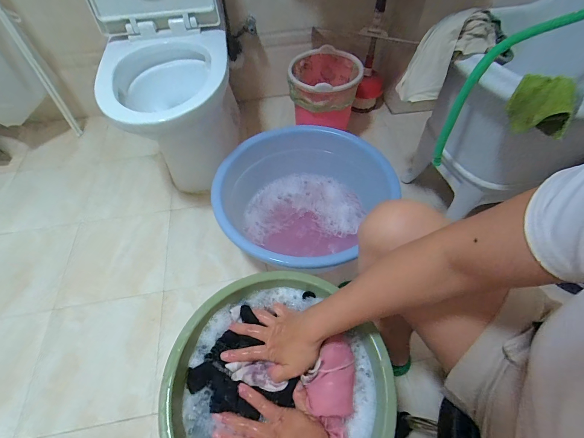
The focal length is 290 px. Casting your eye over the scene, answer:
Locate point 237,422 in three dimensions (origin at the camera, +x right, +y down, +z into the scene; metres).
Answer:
(-0.076, 0.285, 0.403)

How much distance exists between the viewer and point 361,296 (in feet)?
1.205

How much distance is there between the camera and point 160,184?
103.4cm

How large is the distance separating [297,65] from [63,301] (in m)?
1.083

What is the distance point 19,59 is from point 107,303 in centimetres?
87.8

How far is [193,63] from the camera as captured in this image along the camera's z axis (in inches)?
34.54

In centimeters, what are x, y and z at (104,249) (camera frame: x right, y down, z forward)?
(-59.9, 9.8, 91.6)

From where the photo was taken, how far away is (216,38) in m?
0.870

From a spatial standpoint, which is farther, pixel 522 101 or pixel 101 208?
pixel 101 208

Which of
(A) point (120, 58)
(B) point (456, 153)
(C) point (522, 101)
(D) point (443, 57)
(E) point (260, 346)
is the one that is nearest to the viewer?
(E) point (260, 346)

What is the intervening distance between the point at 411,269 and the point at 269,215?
2.092 ft

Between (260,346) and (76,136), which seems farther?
(76,136)

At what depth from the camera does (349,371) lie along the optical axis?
0.426m

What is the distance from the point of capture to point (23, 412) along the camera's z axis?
2.158 ft

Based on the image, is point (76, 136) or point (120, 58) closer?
point (120, 58)

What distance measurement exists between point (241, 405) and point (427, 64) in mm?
754

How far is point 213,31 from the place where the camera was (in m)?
0.885

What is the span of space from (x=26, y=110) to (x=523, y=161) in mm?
1594

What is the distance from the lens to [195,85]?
2.919 feet

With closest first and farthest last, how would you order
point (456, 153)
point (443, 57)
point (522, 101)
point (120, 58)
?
1. point (522, 101)
2. point (443, 57)
3. point (456, 153)
4. point (120, 58)

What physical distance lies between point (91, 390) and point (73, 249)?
44.7 cm

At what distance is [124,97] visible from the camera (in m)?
0.836

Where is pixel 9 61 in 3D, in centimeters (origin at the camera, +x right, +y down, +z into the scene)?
(-93.6, -52.0, 95.1)
